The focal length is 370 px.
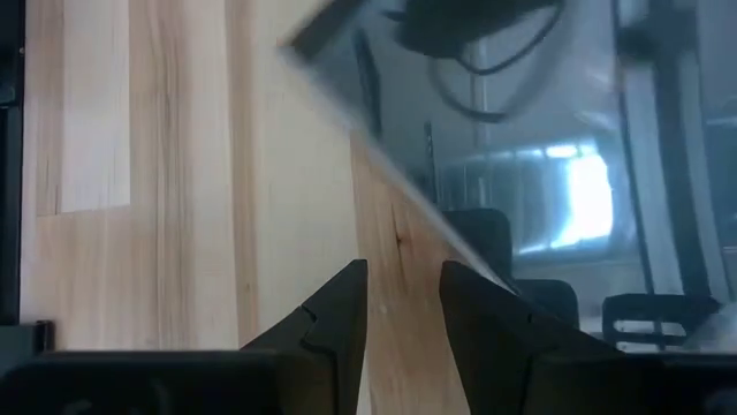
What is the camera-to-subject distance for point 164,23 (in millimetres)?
140

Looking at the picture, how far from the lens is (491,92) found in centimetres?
10.9

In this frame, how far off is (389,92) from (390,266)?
0.05 metres

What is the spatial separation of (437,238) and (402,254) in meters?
0.01

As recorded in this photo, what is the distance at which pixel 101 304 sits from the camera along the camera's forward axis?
5.31 inches

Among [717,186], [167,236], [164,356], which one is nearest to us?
[164,356]

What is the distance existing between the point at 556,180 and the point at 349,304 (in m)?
0.07

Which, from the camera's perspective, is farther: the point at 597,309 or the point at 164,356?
the point at 597,309

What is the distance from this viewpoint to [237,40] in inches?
5.10

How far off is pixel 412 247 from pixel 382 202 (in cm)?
1.6

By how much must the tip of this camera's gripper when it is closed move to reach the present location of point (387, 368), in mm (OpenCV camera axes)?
(-5, 28, 1)

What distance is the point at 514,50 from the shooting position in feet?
0.35

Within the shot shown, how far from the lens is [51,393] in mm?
36

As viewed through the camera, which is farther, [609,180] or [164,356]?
[609,180]

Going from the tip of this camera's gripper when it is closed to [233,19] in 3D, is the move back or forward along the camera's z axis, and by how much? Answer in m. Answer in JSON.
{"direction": "forward", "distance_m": 0.023}

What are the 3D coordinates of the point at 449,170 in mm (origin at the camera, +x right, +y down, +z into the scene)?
(23, -12, 110)

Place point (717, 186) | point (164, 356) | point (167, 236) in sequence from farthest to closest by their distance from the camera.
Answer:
point (167, 236) → point (717, 186) → point (164, 356)

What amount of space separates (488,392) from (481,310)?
16 mm

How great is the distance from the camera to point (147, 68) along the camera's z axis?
140 millimetres

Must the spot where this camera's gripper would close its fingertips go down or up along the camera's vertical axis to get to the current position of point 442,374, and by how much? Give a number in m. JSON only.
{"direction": "down", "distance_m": 0.028}

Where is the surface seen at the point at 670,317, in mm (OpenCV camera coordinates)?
(77, 27, 95)

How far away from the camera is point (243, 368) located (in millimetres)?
35

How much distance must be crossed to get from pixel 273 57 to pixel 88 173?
0.09 meters

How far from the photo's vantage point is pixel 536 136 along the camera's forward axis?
4.14 inches

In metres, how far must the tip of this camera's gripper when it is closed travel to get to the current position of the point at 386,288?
0.008

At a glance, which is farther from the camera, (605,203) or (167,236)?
(167,236)

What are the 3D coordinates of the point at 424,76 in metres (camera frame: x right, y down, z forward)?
(0.016, -0.041, 0.113)
